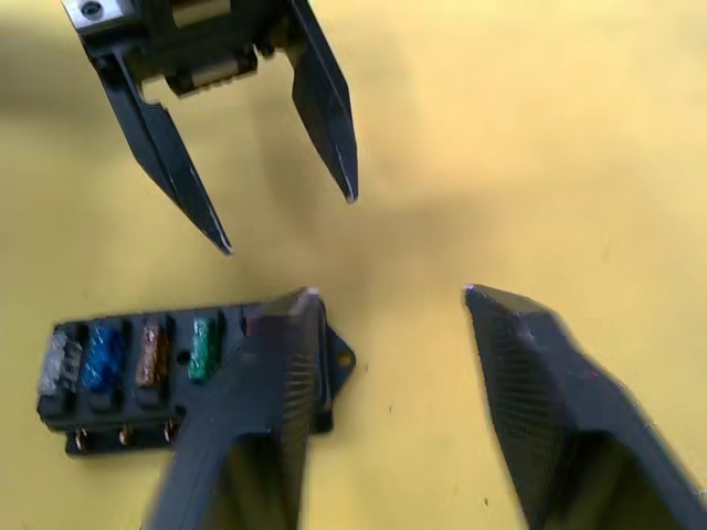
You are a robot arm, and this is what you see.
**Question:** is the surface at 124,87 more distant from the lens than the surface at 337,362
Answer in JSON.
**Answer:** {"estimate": false}

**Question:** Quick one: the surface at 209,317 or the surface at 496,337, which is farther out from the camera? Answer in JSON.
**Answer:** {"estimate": "surface at 209,317"}

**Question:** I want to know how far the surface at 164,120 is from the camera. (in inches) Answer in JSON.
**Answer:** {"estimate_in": 5.6}

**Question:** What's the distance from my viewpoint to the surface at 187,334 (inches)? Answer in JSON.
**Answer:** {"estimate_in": 6.1}

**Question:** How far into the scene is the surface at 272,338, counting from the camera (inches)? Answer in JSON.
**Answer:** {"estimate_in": 2.8}

